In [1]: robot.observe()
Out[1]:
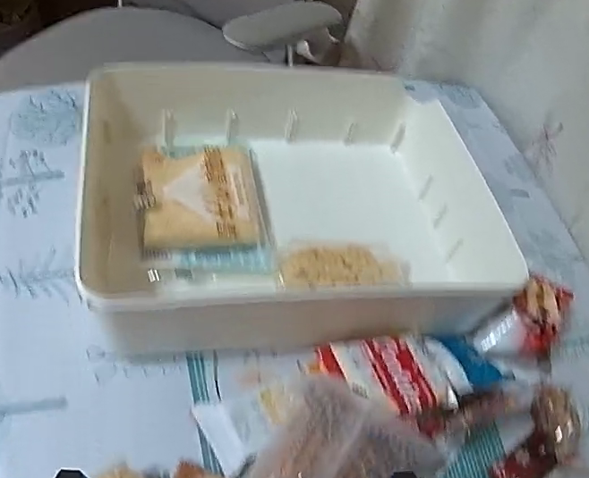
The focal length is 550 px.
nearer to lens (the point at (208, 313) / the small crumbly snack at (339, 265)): The point at (208, 313).
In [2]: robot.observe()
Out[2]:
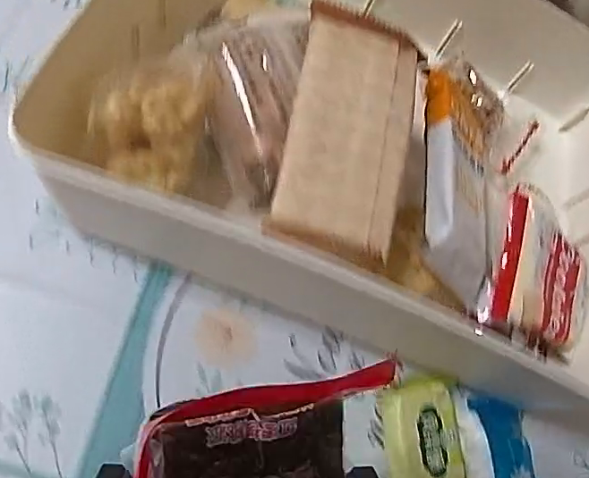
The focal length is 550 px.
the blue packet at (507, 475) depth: 24 centimeters.
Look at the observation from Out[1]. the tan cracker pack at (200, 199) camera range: 43 centimeters.
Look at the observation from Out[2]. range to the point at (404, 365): 27 centimeters.
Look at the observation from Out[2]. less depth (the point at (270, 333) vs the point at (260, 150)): The point at (260, 150).
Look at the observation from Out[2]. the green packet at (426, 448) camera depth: 25 centimeters.
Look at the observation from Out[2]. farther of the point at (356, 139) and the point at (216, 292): The point at (216, 292).
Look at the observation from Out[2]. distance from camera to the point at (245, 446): 10 centimeters.
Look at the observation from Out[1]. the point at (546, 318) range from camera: 40 centimeters.
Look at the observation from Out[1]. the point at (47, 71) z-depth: 84 centimeters.
